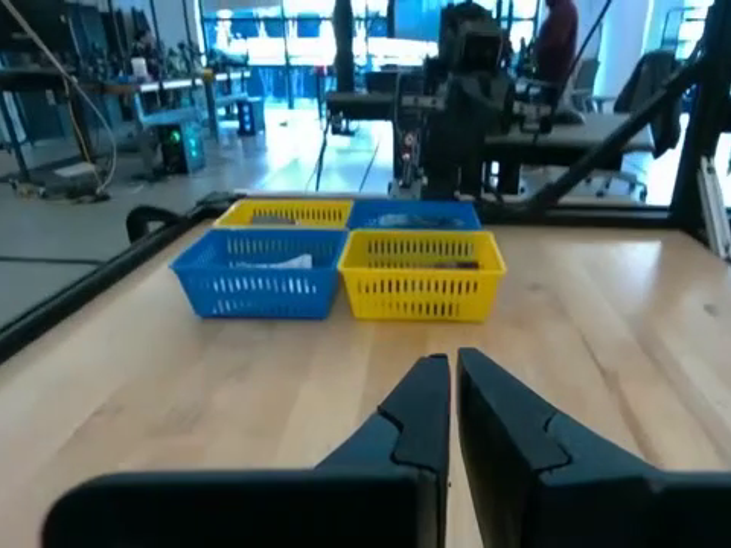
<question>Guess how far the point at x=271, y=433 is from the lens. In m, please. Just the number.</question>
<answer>0.337</answer>
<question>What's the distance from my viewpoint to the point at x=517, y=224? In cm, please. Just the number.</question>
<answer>72.5</answer>
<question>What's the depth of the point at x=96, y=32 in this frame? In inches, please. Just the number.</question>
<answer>153.8</answer>
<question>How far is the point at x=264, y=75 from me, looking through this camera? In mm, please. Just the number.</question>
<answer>4311</answer>
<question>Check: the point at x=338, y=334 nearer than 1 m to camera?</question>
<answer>Yes</answer>
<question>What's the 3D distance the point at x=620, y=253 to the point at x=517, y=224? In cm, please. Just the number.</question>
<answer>16.0</answer>
